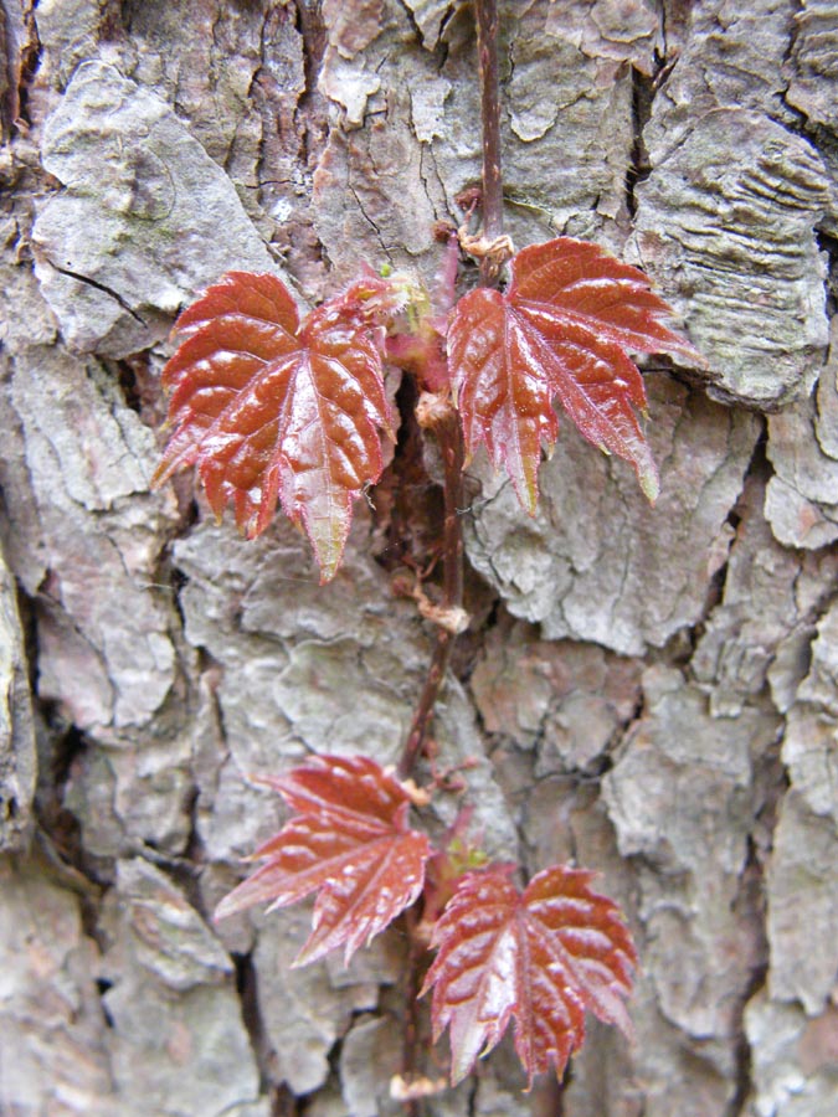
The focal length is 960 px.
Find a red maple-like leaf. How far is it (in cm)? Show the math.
Pixel: (279, 406)
Edges: (237, 272), (329, 577)
Size in pixels = sqrt((329 - 237)**2 + (577 - 272)**2) = 319 px
Actual size ~ 4.5 cm
Distance from the camera = focal length * actual size / size in pixels = 960 * 4.5 / 319 = 13.5 cm
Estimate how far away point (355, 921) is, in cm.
15.5
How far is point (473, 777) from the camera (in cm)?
17.9
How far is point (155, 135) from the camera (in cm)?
15.0
